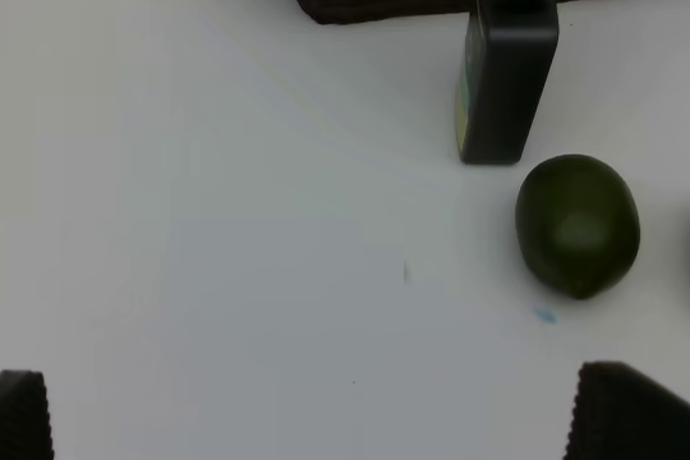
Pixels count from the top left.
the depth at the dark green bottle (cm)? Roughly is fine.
About 37 centimetres

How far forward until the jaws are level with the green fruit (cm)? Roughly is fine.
About 23 centimetres

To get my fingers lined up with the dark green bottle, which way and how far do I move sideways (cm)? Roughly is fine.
Right by 10 centimetres

